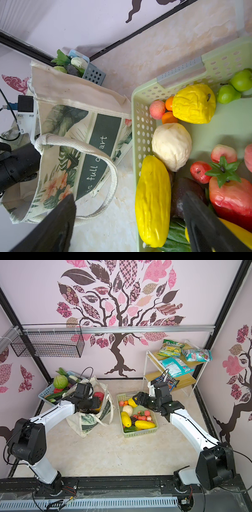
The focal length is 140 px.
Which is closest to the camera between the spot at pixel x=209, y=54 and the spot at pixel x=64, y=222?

spot at pixel x=64, y=222

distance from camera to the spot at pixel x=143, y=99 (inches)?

12.4

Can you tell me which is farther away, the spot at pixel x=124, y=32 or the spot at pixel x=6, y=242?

spot at pixel x=6, y=242

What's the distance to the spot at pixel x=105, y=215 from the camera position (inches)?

16.2

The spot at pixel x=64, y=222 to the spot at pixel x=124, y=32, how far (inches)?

22.3

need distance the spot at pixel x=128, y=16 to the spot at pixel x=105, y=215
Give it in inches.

22.7

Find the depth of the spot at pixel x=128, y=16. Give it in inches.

17.6

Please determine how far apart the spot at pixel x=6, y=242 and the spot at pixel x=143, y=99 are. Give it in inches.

31.5

